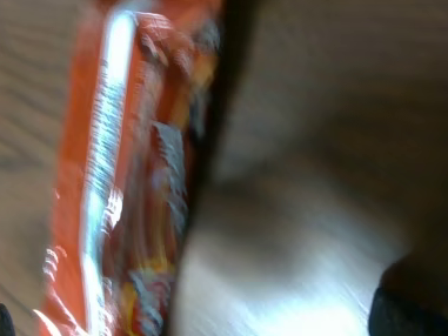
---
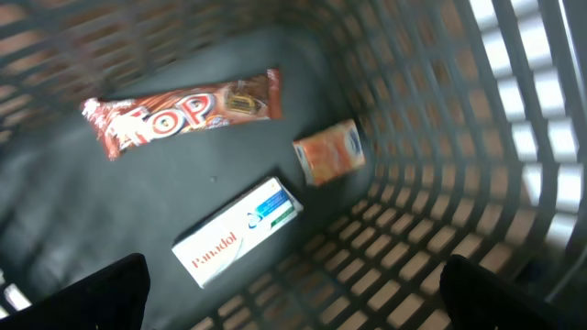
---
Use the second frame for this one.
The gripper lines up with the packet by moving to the left.
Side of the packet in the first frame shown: left.
